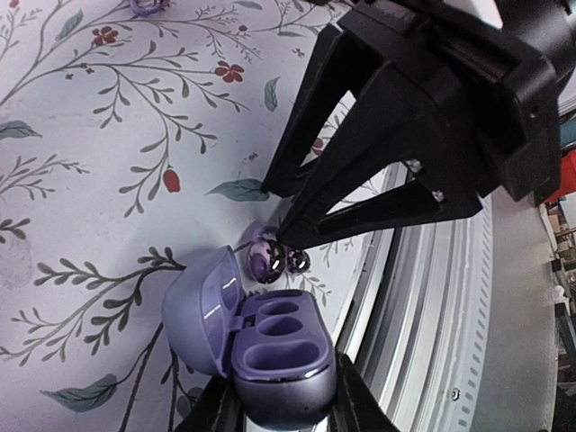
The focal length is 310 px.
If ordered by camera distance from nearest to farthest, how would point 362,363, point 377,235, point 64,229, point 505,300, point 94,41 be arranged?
1. point 64,229
2. point 94,41
3. point 362,363
4. point 377,235
5. point 505,300

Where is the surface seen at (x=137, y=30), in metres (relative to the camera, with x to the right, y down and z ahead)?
(-0.081, -0.100, 0.135)

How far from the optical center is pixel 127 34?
0.428 ft

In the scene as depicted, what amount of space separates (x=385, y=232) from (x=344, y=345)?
8.0cm

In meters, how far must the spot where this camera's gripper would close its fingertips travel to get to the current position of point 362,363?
0.09

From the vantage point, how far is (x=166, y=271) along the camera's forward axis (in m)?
0.11

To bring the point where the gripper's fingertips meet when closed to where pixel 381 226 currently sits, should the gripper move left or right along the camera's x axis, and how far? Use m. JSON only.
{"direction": "right", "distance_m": 0.036}

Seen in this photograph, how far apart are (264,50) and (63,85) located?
0.12 m

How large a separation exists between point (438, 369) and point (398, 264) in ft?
0.27

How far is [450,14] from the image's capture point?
67 mm

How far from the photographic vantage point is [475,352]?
0.20 metres

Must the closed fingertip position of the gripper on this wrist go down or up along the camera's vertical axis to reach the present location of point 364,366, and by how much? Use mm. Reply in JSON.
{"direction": "down", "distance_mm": 37}

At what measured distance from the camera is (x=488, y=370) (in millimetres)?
209

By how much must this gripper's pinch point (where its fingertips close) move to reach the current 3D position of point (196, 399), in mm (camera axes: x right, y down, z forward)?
(-34, 18, 3)

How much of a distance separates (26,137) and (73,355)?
8.6cm

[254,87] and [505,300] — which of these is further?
[505,300]

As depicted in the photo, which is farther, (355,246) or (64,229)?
(355,246)

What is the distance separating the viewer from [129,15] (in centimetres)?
13.5

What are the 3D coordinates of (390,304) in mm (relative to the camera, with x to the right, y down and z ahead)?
(65, 57, 177)

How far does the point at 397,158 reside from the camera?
79mm

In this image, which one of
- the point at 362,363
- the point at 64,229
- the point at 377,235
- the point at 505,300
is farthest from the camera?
the point at 505,300

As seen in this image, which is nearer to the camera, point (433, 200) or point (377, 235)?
point (433, 200)

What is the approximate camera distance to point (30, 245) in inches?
3.25

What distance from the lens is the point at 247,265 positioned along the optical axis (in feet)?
0.42

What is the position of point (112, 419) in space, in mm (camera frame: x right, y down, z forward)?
(-60, 72, 78)

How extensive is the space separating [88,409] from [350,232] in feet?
0.39

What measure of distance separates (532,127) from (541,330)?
493mm
